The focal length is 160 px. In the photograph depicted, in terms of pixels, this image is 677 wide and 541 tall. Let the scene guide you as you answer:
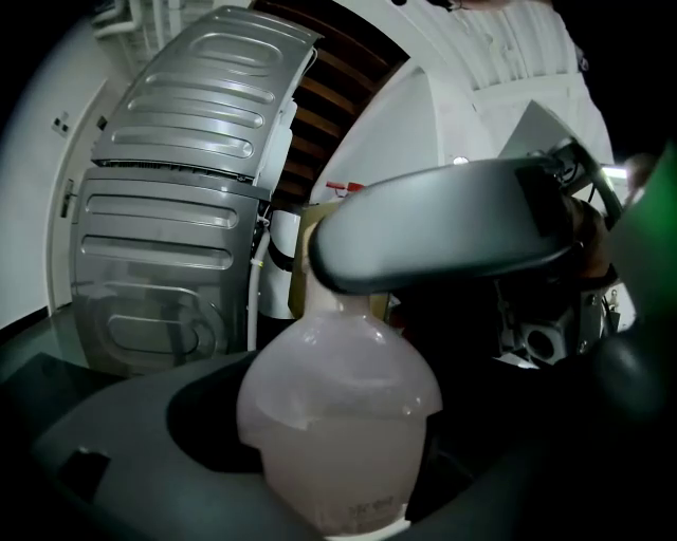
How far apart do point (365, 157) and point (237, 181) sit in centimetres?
126.9

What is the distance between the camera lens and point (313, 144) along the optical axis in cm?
138.7

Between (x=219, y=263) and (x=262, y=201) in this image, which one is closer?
(x=219, y=263)

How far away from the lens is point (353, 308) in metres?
0.087

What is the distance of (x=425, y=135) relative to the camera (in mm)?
743

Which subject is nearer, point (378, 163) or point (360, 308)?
point (360, 308)

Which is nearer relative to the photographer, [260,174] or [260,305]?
[260,174]

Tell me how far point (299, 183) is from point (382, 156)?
43.97 inches

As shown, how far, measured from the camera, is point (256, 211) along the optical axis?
1.120 feet

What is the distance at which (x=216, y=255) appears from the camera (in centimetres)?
30.4

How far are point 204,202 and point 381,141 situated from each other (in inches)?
53.06

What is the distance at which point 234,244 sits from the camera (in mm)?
323

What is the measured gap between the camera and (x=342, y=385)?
63mm

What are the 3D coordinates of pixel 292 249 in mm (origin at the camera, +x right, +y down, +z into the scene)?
(-304, -145, 1024)

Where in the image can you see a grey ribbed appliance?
(170, 232)

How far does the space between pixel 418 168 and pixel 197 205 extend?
3.485 feet

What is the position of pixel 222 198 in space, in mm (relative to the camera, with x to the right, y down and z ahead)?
(-258, -164, 291)

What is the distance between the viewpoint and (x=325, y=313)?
89 mm

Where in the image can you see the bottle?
[340, 423]
